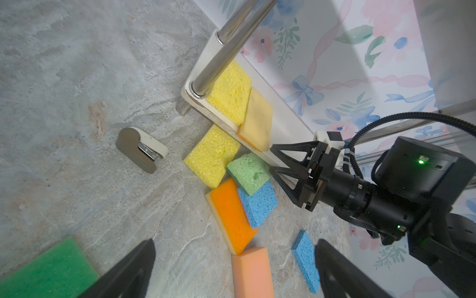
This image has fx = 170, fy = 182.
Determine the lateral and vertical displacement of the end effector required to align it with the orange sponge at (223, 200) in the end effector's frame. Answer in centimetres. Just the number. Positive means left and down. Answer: (1.6, 12.0)
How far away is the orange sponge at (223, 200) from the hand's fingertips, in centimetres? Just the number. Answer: 21.3
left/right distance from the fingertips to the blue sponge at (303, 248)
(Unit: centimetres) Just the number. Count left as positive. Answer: -18.3
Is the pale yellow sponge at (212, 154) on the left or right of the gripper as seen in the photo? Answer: left
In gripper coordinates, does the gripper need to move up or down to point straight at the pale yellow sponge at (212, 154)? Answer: down
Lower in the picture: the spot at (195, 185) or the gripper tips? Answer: the gripper tips
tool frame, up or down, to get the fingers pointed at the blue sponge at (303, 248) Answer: down
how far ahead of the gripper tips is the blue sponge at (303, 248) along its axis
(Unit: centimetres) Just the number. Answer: 21.9
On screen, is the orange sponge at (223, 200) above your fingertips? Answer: yes
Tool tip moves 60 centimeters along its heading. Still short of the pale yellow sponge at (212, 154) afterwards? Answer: no
